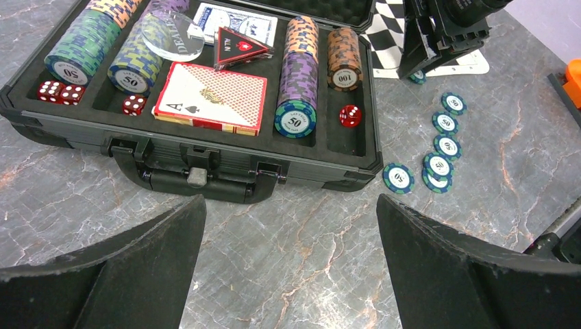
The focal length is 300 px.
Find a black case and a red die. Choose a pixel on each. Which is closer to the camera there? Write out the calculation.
Black case: at (178, 159), depth ~ 26.9 cm
Red die: at (349, 114), depth ~ 31.4 cm
Depths: 26.9 < 31.4
Closer: black case
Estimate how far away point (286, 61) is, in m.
0.312
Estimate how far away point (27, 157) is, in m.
0.280
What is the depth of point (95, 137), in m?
0.252
